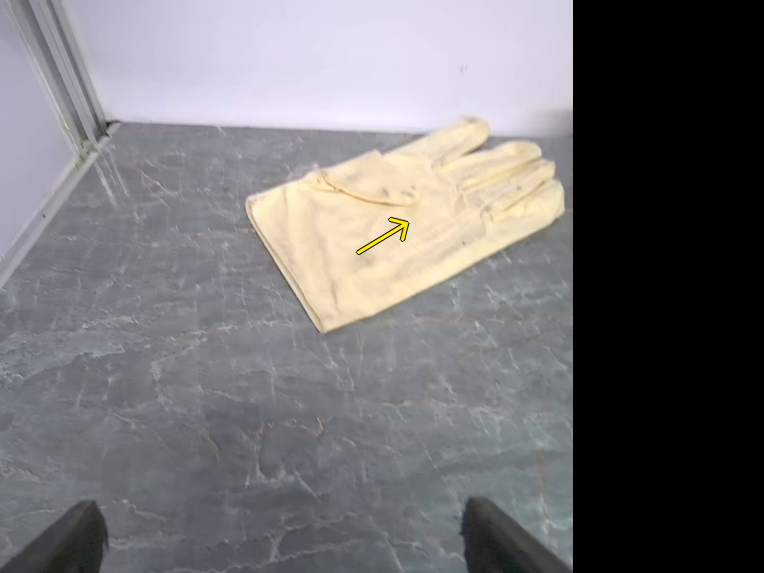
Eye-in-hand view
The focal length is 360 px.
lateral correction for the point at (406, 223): right
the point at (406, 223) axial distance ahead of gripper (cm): 21.2
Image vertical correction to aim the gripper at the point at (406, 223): up
